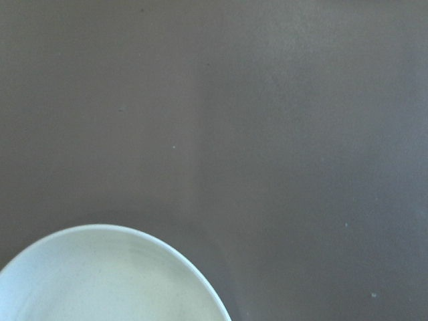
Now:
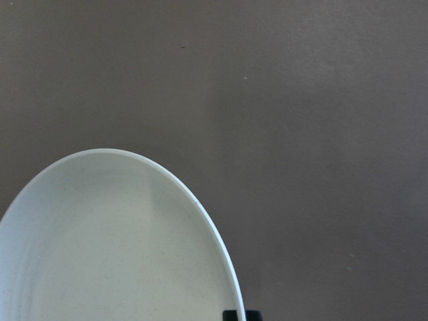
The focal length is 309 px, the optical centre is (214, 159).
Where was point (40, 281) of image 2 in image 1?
out of view
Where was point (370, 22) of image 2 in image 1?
[277, 104]
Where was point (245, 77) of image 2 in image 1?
[170, 142]
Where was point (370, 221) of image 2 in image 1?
[261, 281]
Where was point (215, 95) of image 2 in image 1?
[143, 156]
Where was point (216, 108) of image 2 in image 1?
[143, 168]
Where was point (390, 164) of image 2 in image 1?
[280, 233]
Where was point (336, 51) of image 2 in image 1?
[247, 127]
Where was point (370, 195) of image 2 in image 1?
[262, 259]
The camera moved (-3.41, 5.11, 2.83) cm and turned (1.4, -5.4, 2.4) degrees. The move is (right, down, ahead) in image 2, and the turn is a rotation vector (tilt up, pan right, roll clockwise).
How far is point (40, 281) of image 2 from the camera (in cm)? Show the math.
Same point in image 1: out of view, so can't triangulate
Estimated depth ≈ 22.5 cm
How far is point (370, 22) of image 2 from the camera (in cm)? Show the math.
Same point in image 1: (277, 104)
Lens distortion: small
Corrected for the turn = (277, 104) rotated by (-1.4, 5.4, -2.4) degrees = (305, 107)
Parallax in y = 107 − 22 = 85 px
Pixels from centre = 107 − 159 = -52 px
Depth = (focal length × move down − pixels from centre × move ahead) / parallax = (309 × 5.11 − (-52) × 2.83) / 85 = (1578.99 − (-147.16)) / 85 = 1726.15 / 85 = 20.3 cm
